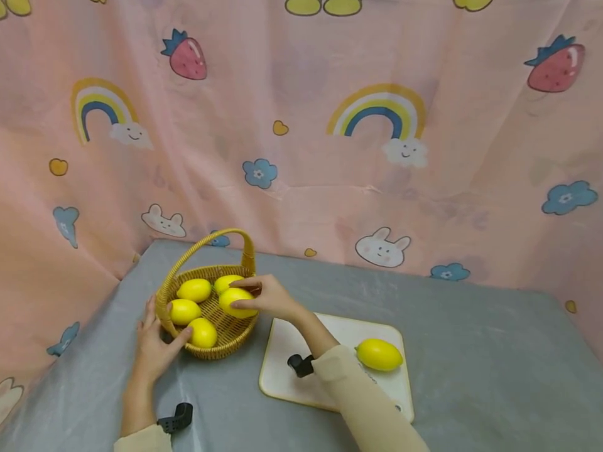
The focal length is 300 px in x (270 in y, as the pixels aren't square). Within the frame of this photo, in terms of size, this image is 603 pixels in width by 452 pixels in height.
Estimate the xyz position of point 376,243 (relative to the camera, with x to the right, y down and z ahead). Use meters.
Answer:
(0.180, 0.047, 0.774)

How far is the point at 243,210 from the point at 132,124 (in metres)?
0.32

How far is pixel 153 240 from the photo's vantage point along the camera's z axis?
32.35 inches

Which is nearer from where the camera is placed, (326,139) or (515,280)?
(326,139)

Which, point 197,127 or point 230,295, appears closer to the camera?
point 230,295

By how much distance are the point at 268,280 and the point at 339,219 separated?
293 mm

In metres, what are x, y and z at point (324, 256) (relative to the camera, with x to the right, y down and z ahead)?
(0.057, 0.089, 0.804)

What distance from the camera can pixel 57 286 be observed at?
45.7cm

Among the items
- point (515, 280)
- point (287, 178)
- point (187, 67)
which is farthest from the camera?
point (515, 280)

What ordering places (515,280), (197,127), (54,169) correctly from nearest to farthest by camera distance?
(54,169) < (197,127) < (515,280)

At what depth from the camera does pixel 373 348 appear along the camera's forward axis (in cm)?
58.6

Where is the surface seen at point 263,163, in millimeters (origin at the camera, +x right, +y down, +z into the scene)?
(-82, -150, 649)

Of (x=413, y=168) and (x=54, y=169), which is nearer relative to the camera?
(x=54, y=169)

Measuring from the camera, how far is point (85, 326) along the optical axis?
22.40 inches

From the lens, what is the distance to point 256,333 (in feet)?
2.02

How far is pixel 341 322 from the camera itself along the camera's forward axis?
0.66m

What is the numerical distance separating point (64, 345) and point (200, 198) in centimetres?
43.4

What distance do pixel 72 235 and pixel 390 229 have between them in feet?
2.19

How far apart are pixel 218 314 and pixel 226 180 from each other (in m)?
0.33

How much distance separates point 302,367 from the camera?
49.4 centimetres

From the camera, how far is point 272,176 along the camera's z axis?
670mm

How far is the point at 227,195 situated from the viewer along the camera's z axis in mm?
711

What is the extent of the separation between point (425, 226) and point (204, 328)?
543mm
